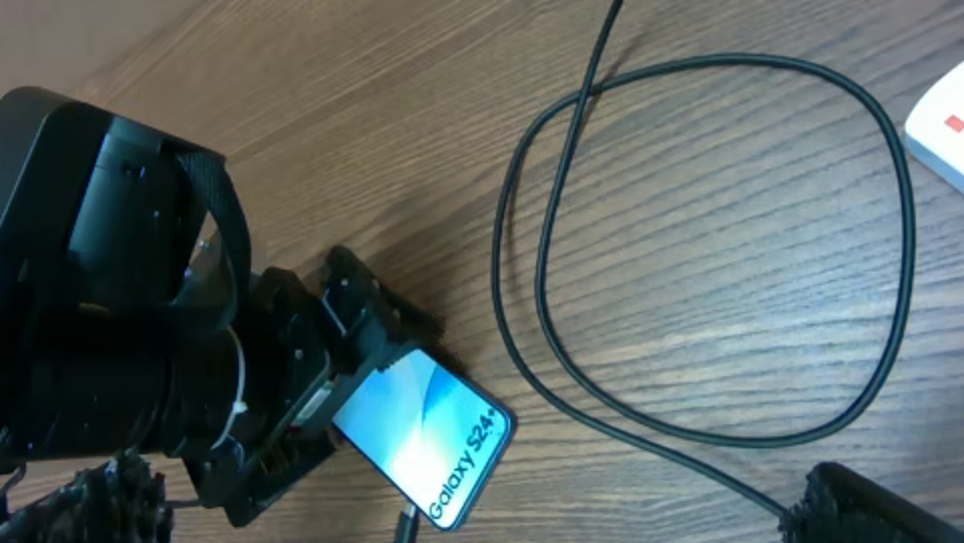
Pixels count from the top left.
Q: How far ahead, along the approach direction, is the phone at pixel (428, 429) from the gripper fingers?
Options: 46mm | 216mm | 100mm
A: 216mm
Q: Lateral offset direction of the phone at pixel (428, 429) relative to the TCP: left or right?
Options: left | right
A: left
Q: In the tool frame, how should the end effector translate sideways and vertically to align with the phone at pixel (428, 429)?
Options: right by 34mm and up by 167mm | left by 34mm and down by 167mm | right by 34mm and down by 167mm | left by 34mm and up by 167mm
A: left by 34mm and down by 167mm
